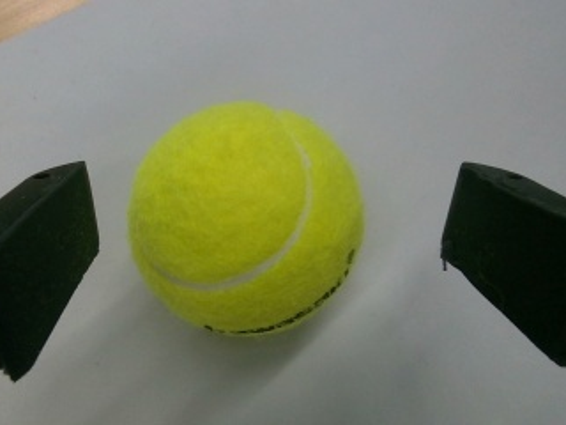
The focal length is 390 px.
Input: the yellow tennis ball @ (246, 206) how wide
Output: 58 millimeters.
